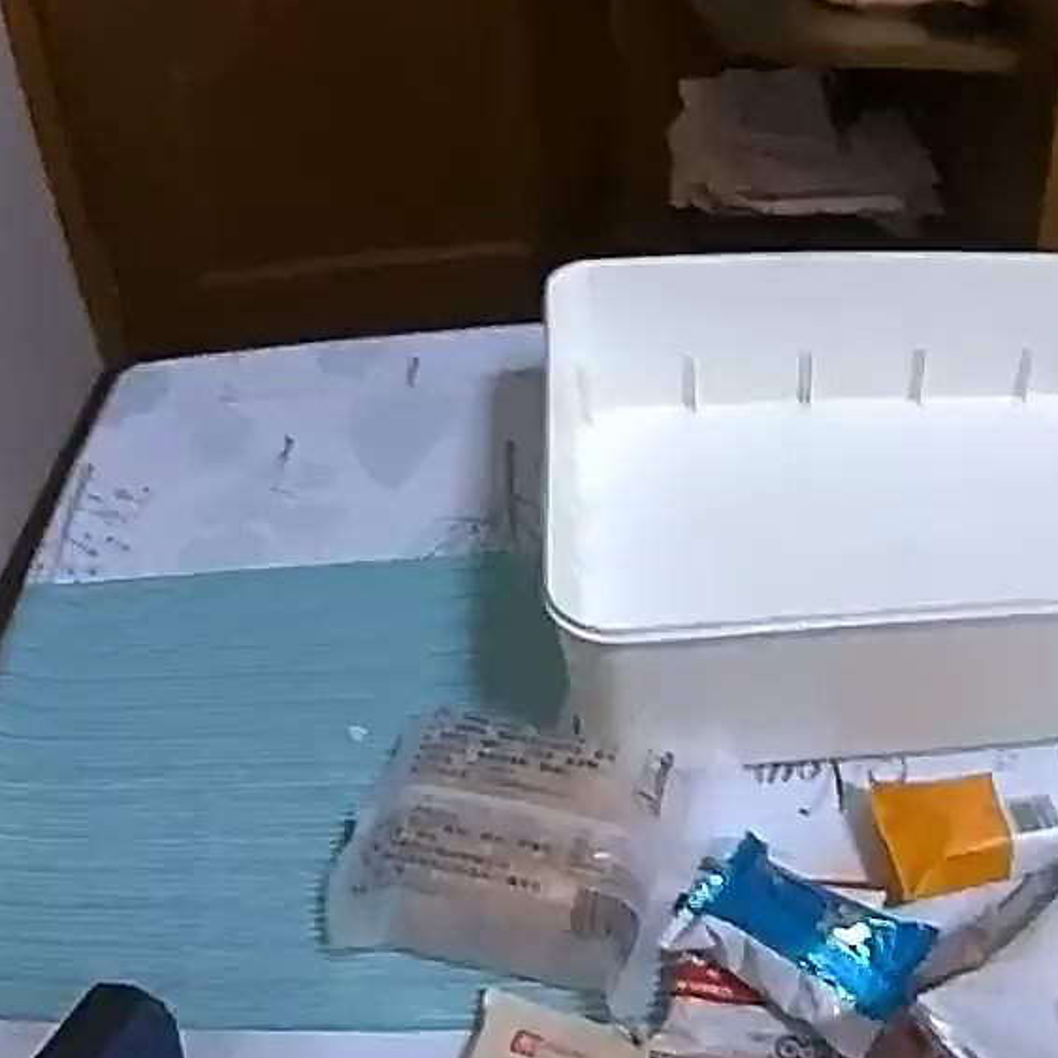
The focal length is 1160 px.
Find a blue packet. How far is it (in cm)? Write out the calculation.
Position in the image: (812, 953)
Opposite edges: (766, 1003), (825, 887)
Apparent size = sqrt((825 - 766)^2 + (1003 - 887)^2) = 130 px
True size ≈ 4.1 cm
Depth = focal length * true size / apparent size = 1160 * 4.1 / 130 = 36.6 cm
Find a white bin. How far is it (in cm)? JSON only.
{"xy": [853, 503], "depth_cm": 54.6}
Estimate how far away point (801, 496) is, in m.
0.548
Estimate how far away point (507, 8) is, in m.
1.387
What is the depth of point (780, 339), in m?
0.564
